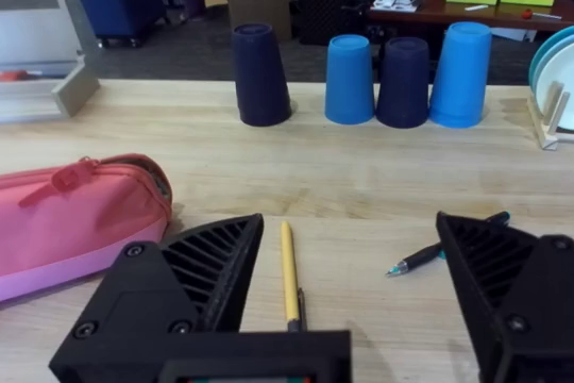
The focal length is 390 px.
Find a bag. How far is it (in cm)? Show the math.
Position in the image: (86, 206)
Edge pixels: (68, 164), (91, 273)
Apparent size = sqrt((91 - 68)**2 + (273 - 164)**2) = 111 px
Actual size ~ 9.7 cm
Distance = focal length * actual size / apparent size = 390 * 9.7 / 111 = 34.1 cm
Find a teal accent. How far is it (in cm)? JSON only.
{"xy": [570, 31], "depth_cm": 48.5}
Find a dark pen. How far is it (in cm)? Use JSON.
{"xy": [415, 261], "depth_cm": 34.8}
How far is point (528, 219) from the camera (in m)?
0.397
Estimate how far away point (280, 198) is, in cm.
42.6
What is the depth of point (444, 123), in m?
0.534
